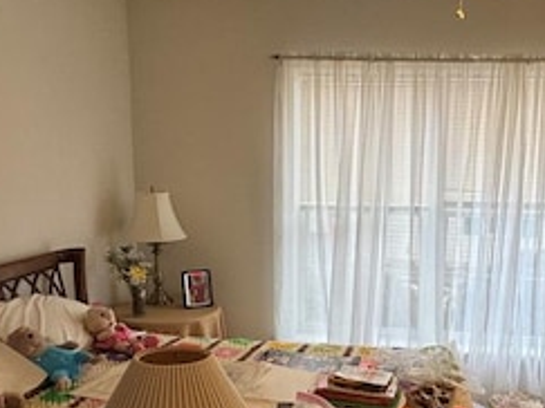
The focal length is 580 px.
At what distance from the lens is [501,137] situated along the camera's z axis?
10.5ft

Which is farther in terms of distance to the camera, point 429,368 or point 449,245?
point 449,245

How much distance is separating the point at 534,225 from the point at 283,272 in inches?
60.4

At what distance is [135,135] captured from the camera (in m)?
3.80

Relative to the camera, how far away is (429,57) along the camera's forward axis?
10.8ft

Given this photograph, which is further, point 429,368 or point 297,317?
point 297,317

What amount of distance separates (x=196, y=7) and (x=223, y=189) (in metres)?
1.06

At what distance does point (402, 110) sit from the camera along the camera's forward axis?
11.0 ft

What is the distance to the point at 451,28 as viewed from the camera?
3280 millimetres

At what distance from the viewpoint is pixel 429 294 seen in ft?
11.0

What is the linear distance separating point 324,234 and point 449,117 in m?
1.01

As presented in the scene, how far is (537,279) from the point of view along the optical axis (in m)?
3.19

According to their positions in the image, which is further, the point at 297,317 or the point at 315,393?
the point at 297,317

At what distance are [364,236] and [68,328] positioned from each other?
1.69 m

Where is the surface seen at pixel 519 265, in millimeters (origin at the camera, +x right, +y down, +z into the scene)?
(1453, 361, 3206)

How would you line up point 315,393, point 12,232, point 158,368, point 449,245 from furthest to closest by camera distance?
point 449,245 > point 12,232 > point 315,393 > point 158,368

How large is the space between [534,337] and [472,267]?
1.84 ft

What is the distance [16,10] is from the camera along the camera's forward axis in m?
2.83

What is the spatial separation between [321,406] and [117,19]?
2.70 m

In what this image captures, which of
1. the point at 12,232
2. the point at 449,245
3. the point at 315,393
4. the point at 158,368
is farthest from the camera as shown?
the point at 449,245

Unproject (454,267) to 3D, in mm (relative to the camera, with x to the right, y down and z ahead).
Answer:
(1100, 385, 3337)

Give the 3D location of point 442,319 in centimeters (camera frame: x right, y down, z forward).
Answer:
(104, 70, 334)

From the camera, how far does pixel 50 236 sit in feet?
10.0
